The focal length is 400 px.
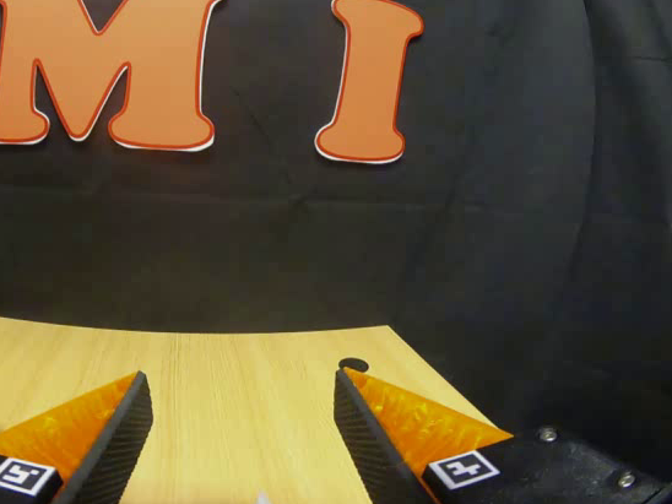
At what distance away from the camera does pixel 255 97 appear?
51.4 centimetres

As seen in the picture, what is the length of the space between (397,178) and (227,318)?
1.347 ft

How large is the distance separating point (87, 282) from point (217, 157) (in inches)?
12.89

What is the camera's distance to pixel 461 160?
27.85 inches

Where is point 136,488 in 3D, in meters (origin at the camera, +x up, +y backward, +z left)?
(-0.317, -0.331, 0.193)

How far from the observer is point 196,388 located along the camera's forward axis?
0.545 m

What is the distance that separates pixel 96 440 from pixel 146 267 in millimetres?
554

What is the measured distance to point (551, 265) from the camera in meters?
0.787

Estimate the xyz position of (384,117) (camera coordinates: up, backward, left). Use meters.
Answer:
(0.241, -0.606, -0.087)

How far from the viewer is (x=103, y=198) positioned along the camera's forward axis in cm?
50.3

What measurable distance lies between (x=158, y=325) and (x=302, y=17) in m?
0.633

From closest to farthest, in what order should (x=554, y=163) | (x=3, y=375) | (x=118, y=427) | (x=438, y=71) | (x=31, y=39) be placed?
1. (x=118, y=427)
2. (x=31, y=39)
3. (x=3, y=375)
4. (x=438, y=71)
5. (x=554, y=163)

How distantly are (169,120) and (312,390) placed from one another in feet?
1.661

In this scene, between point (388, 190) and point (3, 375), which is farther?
point (388, 190)

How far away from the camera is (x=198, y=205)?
1.847ft

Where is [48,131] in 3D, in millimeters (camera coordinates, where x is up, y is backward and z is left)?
(186, -419, 395)

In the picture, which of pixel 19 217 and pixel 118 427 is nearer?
pixel 118 427

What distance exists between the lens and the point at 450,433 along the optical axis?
0.349 feet

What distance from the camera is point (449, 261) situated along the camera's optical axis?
79.3cm

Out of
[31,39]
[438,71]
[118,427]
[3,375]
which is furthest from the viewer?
[438,71]

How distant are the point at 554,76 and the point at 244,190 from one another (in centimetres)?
68.7

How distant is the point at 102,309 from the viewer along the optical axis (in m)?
0.597

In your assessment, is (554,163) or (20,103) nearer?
(20,103)
